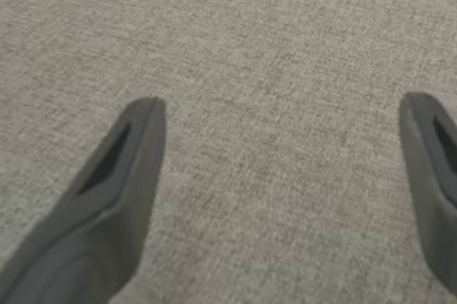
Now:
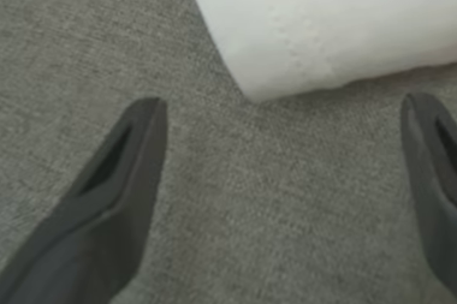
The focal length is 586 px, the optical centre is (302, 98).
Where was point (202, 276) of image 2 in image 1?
moved
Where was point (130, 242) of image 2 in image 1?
on the gripper
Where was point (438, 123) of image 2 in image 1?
on the gripper
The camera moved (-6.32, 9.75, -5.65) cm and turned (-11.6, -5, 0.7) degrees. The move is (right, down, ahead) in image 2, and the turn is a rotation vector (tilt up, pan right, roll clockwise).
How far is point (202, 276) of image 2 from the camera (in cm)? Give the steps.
Match in image 1: it moved, so can't triangulate
Depth by eye ≈ 10.9 cm
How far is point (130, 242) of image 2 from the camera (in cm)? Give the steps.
Match in image 1: it moves with the camera, so can't triangulate
Depth by eye ≈ 8.9 cm
